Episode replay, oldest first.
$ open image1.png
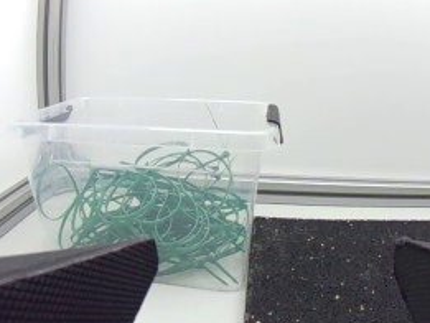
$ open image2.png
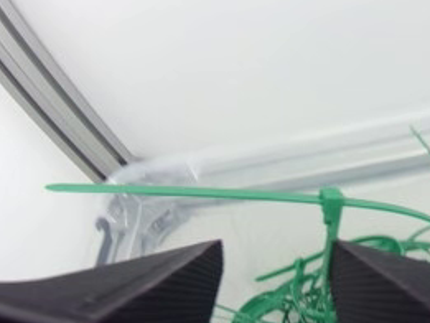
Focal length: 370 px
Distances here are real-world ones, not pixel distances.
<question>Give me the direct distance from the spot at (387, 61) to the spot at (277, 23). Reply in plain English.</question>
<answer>Looks like 9.8 centimeters.</answer>
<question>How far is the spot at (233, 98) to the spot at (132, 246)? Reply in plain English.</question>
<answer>About 18.5 centimeters apart.</answer>
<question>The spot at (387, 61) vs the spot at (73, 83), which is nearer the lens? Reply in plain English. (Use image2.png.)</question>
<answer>Should be the spot at (387, 61).</answer>
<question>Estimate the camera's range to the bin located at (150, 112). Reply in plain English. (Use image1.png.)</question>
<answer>I'd say 49.4 centimeters.</answer>
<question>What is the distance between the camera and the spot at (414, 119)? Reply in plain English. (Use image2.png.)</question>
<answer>The camera is 31.8 centimeters from the spot at (414, 119).</answer>
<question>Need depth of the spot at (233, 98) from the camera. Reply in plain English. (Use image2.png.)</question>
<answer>Around 33.9 centimeters.</answer>
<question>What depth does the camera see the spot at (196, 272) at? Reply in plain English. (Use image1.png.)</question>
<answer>Its depth is about 37.8 centimeters.</answer>
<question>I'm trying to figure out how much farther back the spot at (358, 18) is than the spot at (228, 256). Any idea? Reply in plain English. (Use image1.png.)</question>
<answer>The spot at (358, 18) sits 17.6 centimeters further back.</answer>
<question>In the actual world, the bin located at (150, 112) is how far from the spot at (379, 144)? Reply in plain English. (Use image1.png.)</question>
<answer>I get 38.6 centimeters.</answer>
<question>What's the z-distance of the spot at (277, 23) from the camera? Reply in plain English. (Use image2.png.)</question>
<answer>27.2 centimeters.</answer>
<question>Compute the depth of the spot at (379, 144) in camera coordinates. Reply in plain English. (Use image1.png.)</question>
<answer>Looks like 59.9 centimeters.</answer>
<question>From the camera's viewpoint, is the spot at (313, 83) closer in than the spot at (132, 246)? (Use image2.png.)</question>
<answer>yes</answer>
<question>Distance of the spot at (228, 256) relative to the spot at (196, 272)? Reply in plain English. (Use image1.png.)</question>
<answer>Around 4.1 centimeters.</answer>
